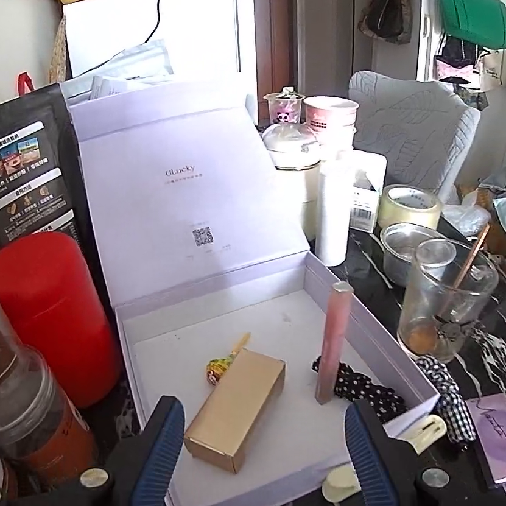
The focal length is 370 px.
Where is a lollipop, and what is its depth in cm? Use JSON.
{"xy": [217, 374], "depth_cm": 33.2}
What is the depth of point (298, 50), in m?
3.103
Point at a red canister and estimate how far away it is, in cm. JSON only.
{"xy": [50, 310], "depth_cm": 25.5}
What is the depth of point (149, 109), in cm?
39.8
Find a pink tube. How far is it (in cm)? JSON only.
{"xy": [333, 341], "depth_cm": 27.5}
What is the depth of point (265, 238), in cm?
40.5
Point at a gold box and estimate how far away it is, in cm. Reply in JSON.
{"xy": [235, 420], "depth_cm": 28.0}
